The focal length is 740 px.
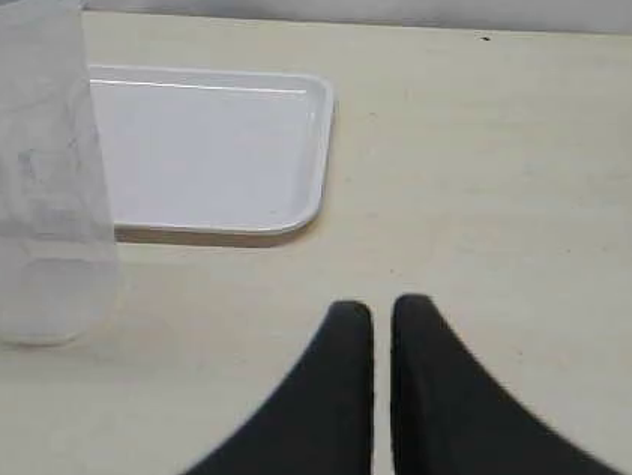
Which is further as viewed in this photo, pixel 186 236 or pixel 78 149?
pixel 186 236

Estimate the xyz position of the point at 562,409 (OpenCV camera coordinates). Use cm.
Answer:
(11.7, 8.1, 35.4)

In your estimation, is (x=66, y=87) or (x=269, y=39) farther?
(x=269, y=39)

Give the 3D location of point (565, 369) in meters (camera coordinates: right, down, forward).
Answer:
(0.125, 0.065, 0.372)

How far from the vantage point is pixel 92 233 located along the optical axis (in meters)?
0.365

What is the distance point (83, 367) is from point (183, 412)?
59mm

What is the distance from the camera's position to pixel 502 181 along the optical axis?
499mm

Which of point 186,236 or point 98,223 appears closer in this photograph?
point 98,223

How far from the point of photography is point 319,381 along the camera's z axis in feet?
0.292

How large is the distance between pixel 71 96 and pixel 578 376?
272 millimetres

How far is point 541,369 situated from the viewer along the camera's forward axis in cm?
37.2

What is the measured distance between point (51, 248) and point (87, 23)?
1.365 feet

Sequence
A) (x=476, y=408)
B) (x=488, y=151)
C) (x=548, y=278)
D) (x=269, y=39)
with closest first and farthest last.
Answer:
(x=476, y=408), (x=548, y=278), (x=488, y=151), (x=269, y=39)

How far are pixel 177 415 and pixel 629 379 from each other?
0.717 feet

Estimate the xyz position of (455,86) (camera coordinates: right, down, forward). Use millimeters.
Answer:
(116, -126, 605)

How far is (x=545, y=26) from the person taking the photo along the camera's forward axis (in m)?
0.691

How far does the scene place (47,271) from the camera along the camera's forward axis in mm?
358

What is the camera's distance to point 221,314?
1.313 feet

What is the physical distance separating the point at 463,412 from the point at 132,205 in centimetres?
41.7

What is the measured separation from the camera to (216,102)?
579 mm

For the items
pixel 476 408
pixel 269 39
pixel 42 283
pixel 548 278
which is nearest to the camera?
pixel 476 408

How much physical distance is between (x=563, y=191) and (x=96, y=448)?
32.6 cm

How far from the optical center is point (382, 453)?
1.115ft
